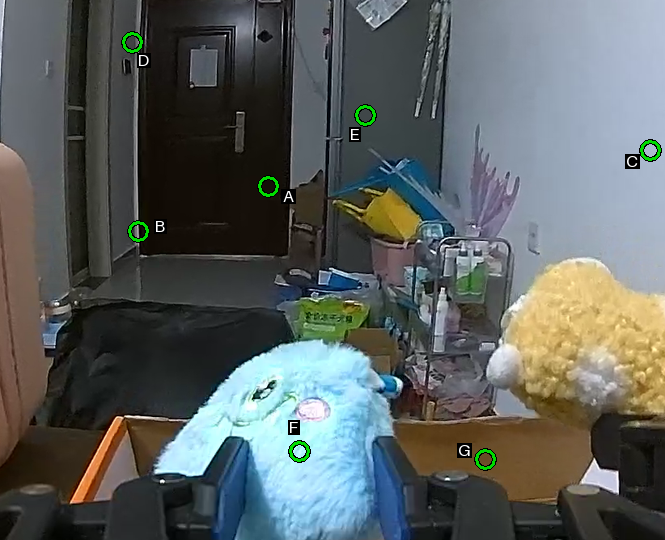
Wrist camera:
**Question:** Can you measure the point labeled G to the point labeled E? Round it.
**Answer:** Around 2.6 meters, point to point.

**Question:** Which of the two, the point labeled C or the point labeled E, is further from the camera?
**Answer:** That would be the point labeled E.

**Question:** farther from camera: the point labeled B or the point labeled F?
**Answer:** The farther one is the point labeled B.

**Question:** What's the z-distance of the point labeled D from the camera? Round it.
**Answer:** It's 4.2 meters away.

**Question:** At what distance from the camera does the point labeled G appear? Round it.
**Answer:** 0.4 meters or so.

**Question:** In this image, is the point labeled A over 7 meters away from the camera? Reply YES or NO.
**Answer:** NO

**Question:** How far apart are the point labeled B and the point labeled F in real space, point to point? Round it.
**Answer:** It's about 4.8 meters.

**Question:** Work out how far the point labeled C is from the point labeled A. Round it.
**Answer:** 3.7 meters

